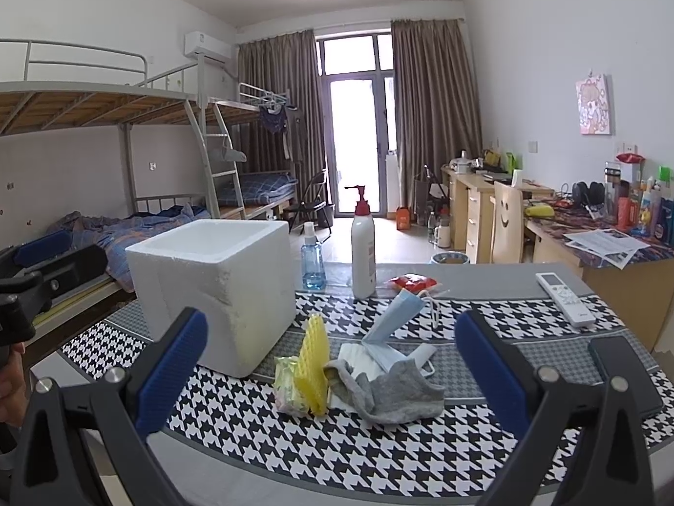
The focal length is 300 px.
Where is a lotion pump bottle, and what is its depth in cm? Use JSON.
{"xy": [363, 253], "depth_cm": 50.5}
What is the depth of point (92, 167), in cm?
193.1
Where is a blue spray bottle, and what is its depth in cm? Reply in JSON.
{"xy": [313, 258], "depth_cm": 56.9}
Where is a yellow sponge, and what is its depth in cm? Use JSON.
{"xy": [313, 361], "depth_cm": 28.5}
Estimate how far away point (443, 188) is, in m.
3.221
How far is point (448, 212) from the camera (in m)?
3.026
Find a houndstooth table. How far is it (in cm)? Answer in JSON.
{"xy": [379, 454], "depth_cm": 21.6}
